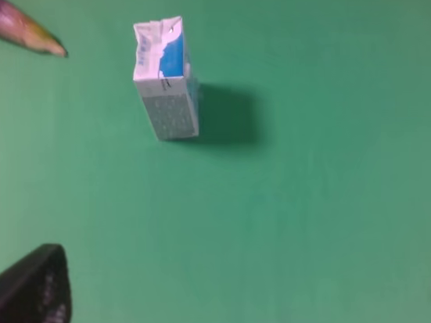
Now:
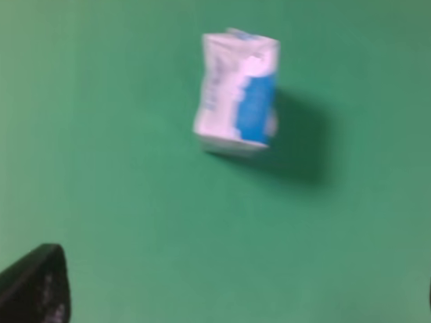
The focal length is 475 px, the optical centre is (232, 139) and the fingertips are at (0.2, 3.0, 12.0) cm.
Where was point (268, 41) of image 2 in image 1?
[177, 18]
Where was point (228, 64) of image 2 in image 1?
[151, 39]
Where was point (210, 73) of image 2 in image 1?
[139, 44]
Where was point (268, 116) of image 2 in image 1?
[185, 62]
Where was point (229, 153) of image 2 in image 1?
[180, 137]
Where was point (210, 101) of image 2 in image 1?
[140, 59]
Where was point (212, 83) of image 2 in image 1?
[140, 50]
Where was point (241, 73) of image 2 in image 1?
[162, 43]
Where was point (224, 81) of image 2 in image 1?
[149, 49]
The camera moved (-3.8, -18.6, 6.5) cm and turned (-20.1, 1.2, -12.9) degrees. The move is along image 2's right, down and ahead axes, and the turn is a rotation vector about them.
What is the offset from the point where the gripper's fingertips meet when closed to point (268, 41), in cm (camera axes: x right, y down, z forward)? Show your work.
Same point in image 1: (177, 18)
Lens distortion: small
Without the rotation = (177, 18) rotated by (20.1, -1.2, 12.9) degrees = (211, -198)
Shift in y = -198 - 41 = -239 px
Pixels from centre = -198 - 139 = -337 px
Depth = (focal length * move down - pixels from centre * move ahead) / shift = (475 * (-18.6) - (-337) * 6.5) / (-239) = (-8835 - (-2190.5)) / (-239) = -6644.5 / (-239) = 27.8 cm
Right of the camera = (x - centre x) * depth / focal length = (268 - 232) * 27.8 / 475 = 2.1 cm
Down from the camera = (y - centre y) * depth / focal length = (41 - 139) * 27.8 / 475 = -5.7 cm
Offset = (right, down, depth) - fingertips = (2.1, -5.7, 27.8) - (0.2, 3.0, 12.0) = (1.9, -8.7, 15.8) cm
If I closed now, would that point be between the fingertips? no
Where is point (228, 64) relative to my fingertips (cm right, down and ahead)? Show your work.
Same point in image 1: (151, 39)
Lens distortion: small
Without the rotation = (151, 39) rotated by (20.1, -1.2, 12.9) degrees = (176, -178)
Shift in y = -178 - 64 = -242 px
Pixels from centre = -178 - 139 = -317 px
Depth = (focal length * move down - pixels from centre * move ahead) / shift = (475 * (-18.6) - (-317) * 6.5) / (-242) = (-8835 - (-2060.5)) / (-242) = -6774.5 / (-242) = 28.0 cm
Right of the camera = (x - centre x) * depth / focal length = (228 - 232) * 28.0 / 475 = -0.2 cm
Down from the camera = (y - centre y) * depth / focal length = (64 - 139) * 28.0 / 475 = -4.4 cm
Offset = (right, down, depth) - fingertips = (-0.2, -4.4, 28.0) - (0.2, 3.0, 12.0) = (-0.4, -7.4, 16.0) cm
If I closed now, would that point be between the fingertips? no
